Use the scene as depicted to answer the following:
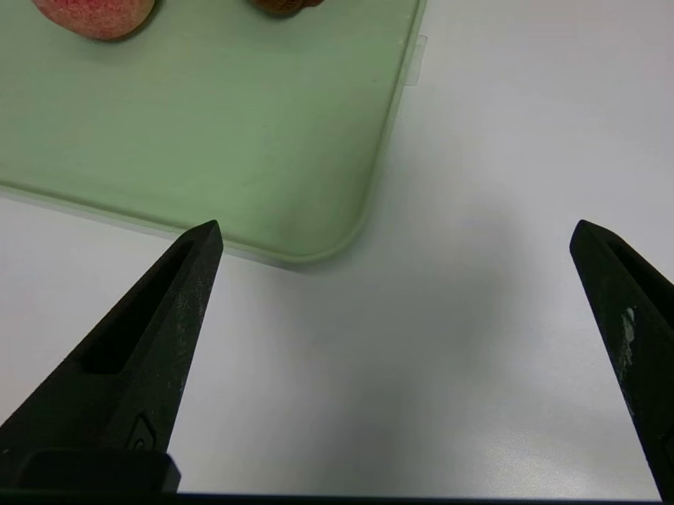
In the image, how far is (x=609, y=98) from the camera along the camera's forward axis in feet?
0.715

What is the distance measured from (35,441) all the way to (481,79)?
23.9 cm

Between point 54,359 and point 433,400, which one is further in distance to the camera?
point 54,359

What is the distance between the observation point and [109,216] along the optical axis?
0.864ft

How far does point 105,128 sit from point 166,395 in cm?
24.9

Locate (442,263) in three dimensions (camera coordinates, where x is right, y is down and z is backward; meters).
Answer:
(0.052, 0.005, -0.220)

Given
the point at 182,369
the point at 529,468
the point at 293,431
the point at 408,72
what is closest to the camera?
the point at 182,369

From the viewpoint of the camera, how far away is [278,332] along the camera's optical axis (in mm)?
233

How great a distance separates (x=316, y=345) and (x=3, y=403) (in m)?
0.186

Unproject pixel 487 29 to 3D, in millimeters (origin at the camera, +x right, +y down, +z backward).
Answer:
(81, -120, -240)

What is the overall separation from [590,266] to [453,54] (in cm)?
17.5

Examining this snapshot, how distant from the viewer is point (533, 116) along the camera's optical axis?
0.738ft

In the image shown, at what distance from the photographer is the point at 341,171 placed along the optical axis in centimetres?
24.1

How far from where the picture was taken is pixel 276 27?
0.269 metres

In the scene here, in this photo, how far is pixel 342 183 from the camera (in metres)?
0.239

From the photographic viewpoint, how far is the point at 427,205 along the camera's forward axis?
0.228 metres

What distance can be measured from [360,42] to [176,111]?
4.53 inches

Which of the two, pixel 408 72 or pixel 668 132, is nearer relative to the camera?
pixel 668 132

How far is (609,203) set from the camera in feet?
0.682

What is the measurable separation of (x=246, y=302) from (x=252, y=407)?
0.174ft

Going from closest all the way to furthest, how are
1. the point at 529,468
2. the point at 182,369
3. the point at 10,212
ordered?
the point at 182,369 → the point at 529,468 → the point at 10,212

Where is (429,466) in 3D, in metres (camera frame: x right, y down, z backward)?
(0.042, 0.097, -0.202)

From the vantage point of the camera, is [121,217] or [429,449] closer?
[429,449]
